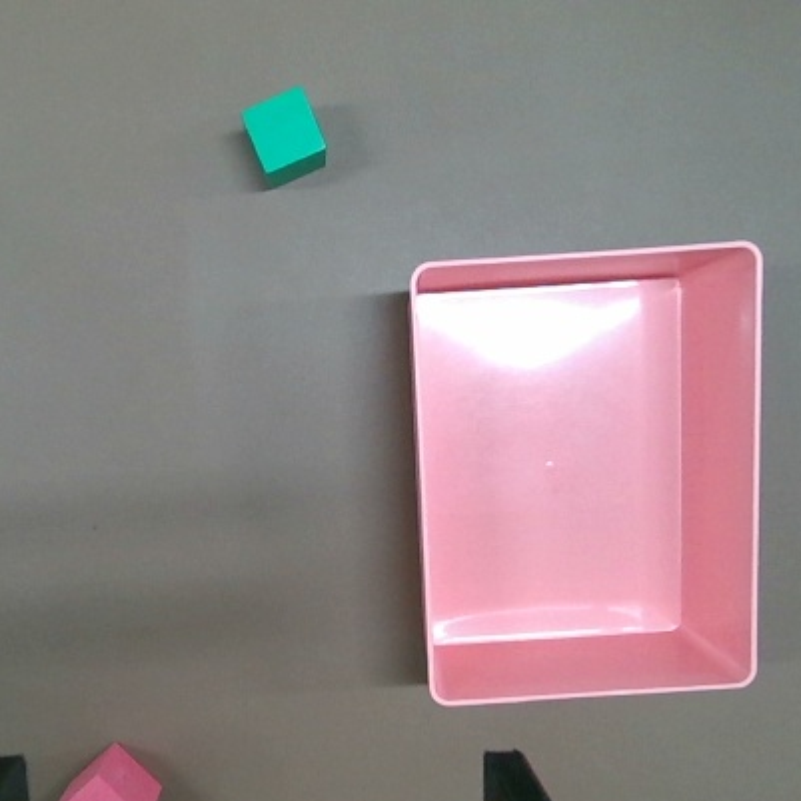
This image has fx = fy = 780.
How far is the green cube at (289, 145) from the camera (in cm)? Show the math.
Actual size ≈ 5.7 cm
Edges: (271, 99), (301, 175)
Apparent size = √((301 - 271)² + (175 - 99)²) = 82 px
Distance from the camera = focal length × actual size / apparent size = 780 × 5.7 / 82 = 54.2 cm
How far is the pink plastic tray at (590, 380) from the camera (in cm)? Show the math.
Actual size ≈ 25.0 cm
Edges: (420, 481), (758, 467)
Apparent size = √((758 - 420)² + (481 - 467)²) = 338 px
Distance from the camera = focal length × actual size / apparent size = 780 × 25.0 / 338 = 57.7 cm
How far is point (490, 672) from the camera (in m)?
0.62
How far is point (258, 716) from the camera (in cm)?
68.4
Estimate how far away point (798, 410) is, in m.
0.64
